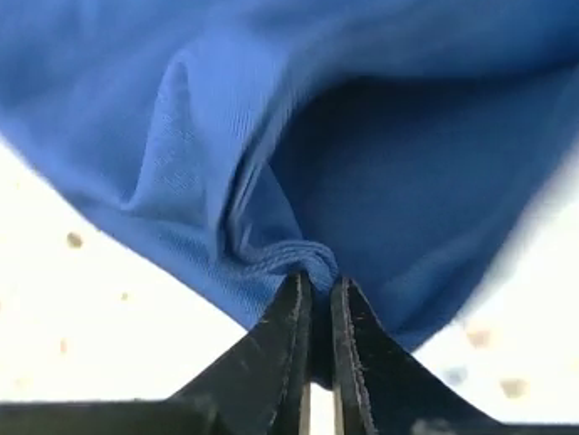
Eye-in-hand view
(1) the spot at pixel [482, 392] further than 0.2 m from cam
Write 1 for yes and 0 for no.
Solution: 1
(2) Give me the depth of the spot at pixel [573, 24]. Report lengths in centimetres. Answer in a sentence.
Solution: In camera coordinates, the spot at pixel [573, 24] has a depth of 27.8 cm.
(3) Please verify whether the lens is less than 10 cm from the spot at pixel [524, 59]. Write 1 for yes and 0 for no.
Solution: 0
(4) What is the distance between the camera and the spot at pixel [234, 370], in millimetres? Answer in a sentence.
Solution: The camera sees the spot at pixel [234, 370] at a depth of 92 mm.
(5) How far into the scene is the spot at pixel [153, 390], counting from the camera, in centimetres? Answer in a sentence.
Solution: The spot at pixel [153, 390] lies at roughly 45.9 cm from the camera.
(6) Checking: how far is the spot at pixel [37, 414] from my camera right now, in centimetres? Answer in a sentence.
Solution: The spot at pixel [37, 414] appears at a camera distance of 3.5 cm.
